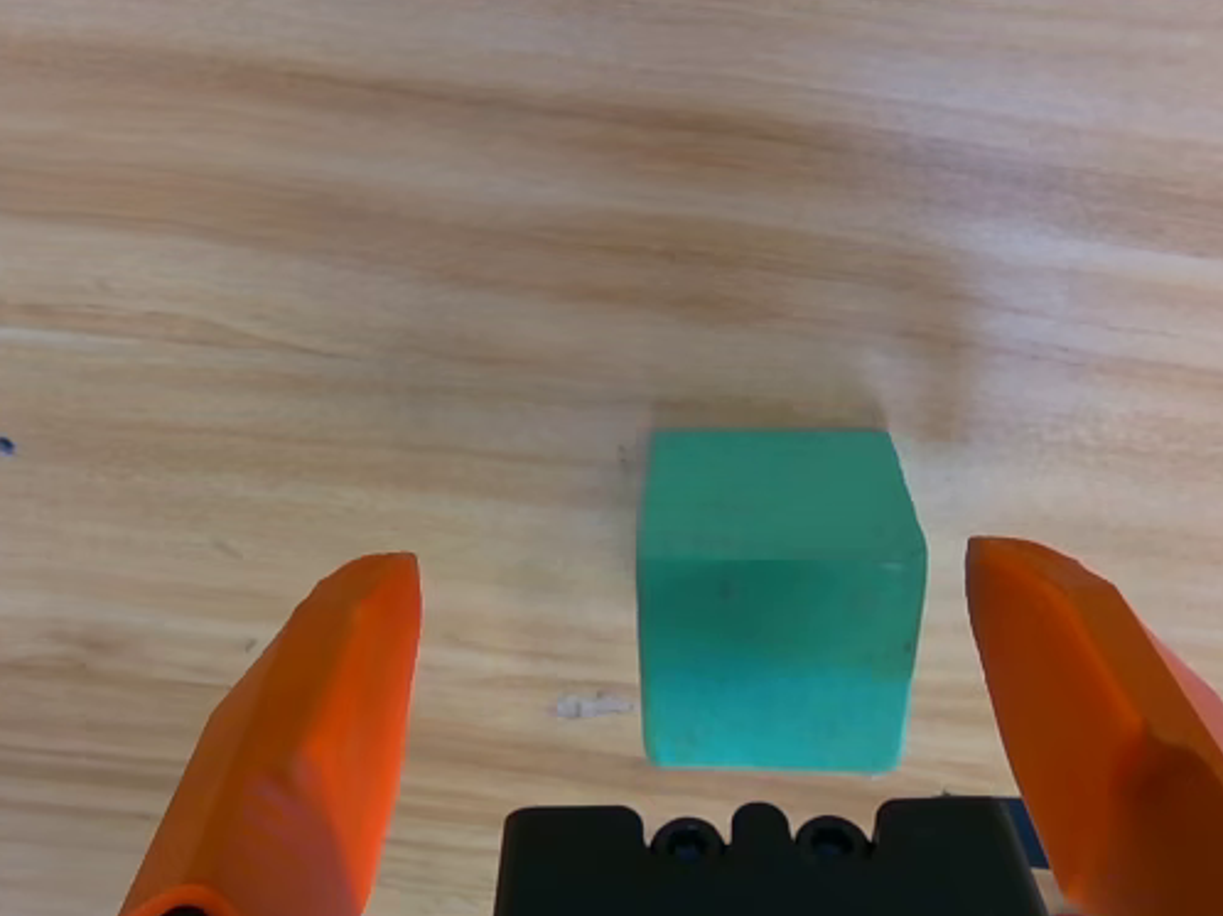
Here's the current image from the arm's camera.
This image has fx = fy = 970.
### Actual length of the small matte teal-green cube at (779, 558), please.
Approx. 5.5 cm

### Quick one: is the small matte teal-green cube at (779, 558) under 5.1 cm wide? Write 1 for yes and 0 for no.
1

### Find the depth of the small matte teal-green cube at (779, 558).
Approx. 13.2 cm

